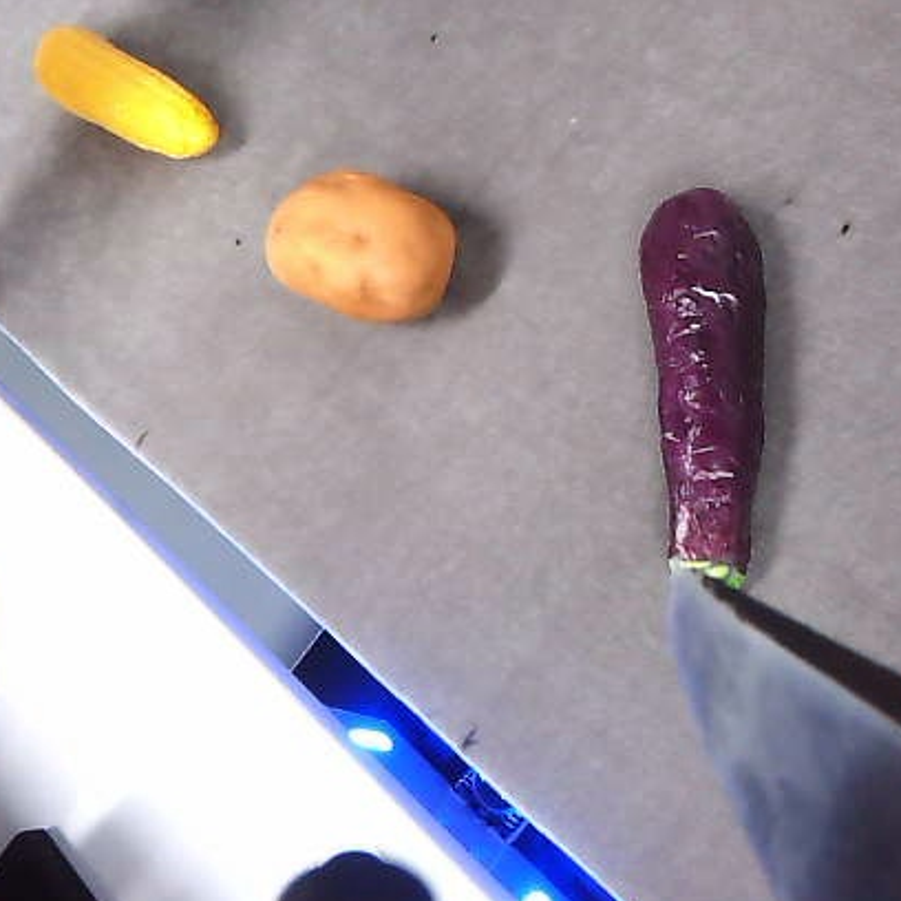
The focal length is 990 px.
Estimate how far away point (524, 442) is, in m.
0.423
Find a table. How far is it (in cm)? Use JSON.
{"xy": [502, 5], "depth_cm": 48.6}
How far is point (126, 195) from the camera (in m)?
0.555
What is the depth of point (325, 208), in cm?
43.0
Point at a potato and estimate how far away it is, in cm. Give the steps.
Location: (363, 244)
Opposite edges: (277, 207), (450, 286)
Apparent span = sqrt((450 - 277)**2 + (286 - 207)**2) = 190 px
Physical span ~ 8.6 cm
Distance from the camera = focal length * physical span / apparent span = 990 * 8.6 / 190 = 44.8 cm
